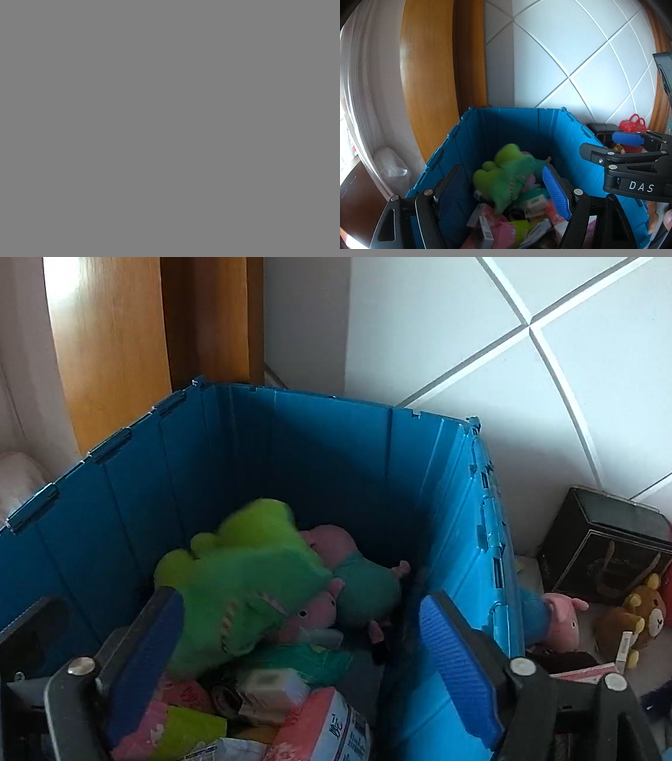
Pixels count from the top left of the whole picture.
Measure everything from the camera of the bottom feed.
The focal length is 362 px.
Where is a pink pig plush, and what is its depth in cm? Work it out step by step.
Pixel: (330, 540)
Edges: (347, 532), (383, 620)
Size in the image = √((383 - 347)² + (620 - 532)²) = 95 px
True size ≈ 14.4 cm
Distance from the camera = focal length × true size / size in the image = 362 × 14.4 / 95 = 54.9 cm
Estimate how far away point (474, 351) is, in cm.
49.6
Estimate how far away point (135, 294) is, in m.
0.45
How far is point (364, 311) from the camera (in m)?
0.52
